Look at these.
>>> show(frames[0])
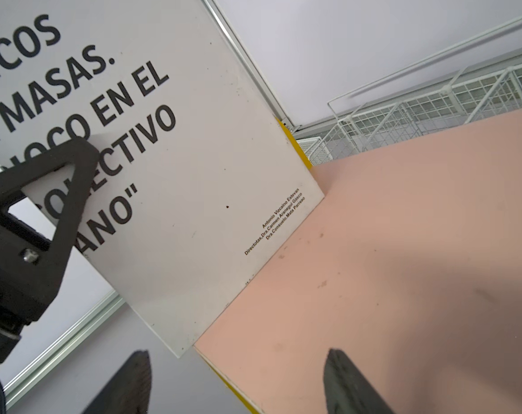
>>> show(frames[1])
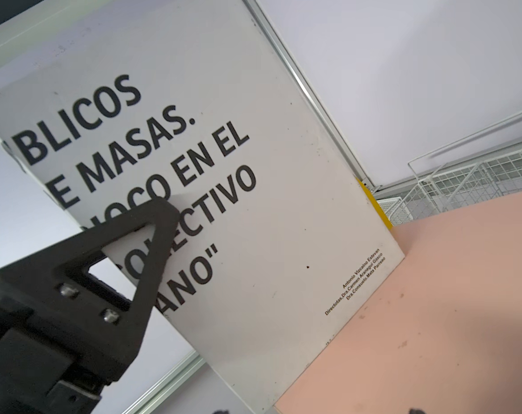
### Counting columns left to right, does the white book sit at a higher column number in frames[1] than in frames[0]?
yes

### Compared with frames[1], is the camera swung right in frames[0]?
yes

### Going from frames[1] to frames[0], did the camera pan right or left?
right

